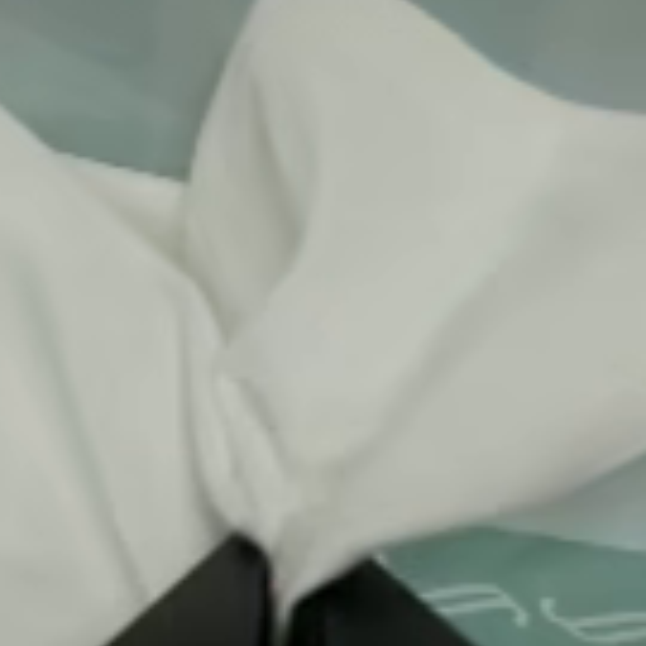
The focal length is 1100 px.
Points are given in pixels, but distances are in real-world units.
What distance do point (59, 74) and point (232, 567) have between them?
12.7 centimetres

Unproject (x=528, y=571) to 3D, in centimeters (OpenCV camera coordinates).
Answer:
(4.6, 5.6, 25.0)

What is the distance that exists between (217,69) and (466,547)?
12.1cm

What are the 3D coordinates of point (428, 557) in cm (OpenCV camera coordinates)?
(2.4, 5.4, 25.3)

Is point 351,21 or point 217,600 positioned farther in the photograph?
point 351,21

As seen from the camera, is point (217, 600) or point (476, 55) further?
point (476, 55)

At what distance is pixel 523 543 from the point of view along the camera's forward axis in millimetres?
249

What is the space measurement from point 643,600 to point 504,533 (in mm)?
33

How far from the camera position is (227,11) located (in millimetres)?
234

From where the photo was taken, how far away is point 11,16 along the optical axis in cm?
24.0

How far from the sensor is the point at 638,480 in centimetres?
24.1

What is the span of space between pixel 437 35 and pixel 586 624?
134mm

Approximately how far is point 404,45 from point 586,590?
12.7 centimetres

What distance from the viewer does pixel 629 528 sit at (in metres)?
0.244

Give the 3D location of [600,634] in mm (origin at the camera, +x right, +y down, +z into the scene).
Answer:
(62, 70, 250)

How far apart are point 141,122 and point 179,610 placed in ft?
0.410

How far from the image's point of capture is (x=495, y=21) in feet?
0.744

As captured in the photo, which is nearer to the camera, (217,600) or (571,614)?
(217,600)

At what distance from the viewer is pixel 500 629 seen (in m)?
0.253

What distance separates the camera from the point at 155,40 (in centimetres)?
23.7

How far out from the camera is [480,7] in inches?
8.92
